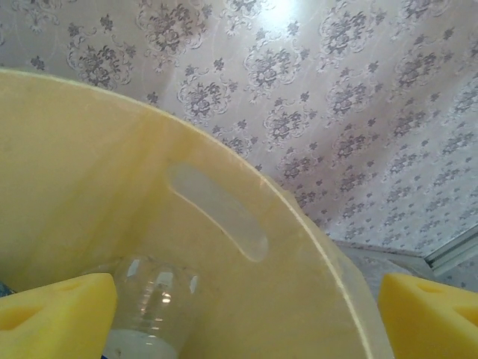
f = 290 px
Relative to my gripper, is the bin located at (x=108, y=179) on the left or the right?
Left.
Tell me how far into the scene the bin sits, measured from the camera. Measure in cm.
Approximately 19.8 centimetres.
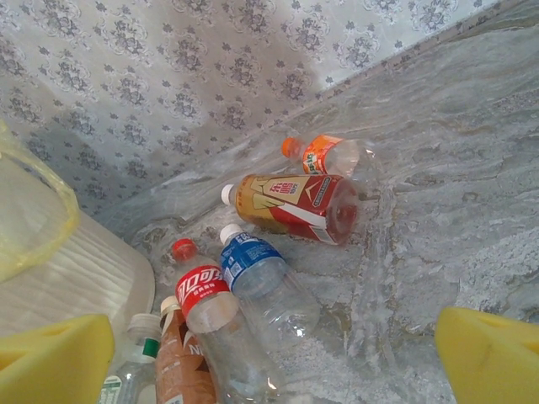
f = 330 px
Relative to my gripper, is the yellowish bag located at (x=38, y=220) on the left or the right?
Left.
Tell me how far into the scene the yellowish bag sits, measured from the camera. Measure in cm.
Approximately 33.3 centimetres.
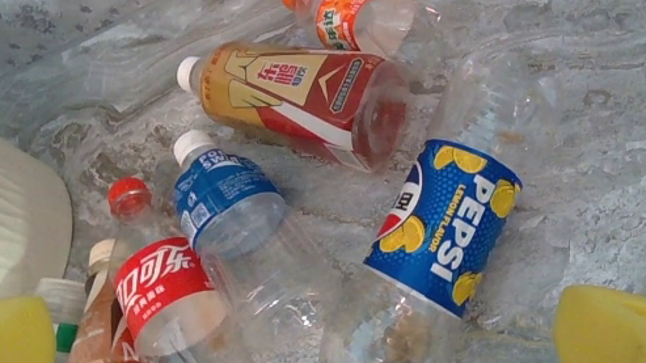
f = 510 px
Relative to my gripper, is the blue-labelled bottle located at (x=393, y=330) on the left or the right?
Right.
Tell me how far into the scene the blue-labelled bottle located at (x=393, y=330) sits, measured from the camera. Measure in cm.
Approximately 24.6 centimetres.
